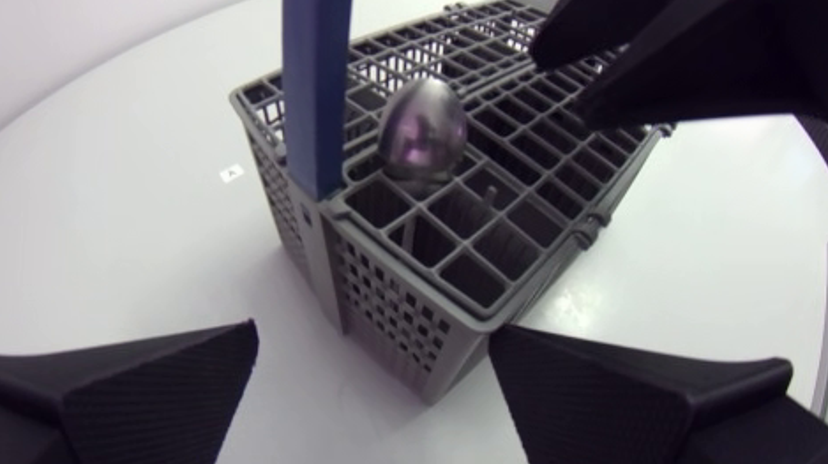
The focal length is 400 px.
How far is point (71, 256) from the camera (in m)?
0.254
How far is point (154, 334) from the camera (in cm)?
22.2
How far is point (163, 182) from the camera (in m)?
0.299
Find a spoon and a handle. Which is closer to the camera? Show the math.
Spoon: pixel (421, 124), depth ≈ 11.5 cm
Handle: pixel (320, 53), depth ≈ 8.9 cm
Comparison: 8.9 < 11.5
Closer: handle
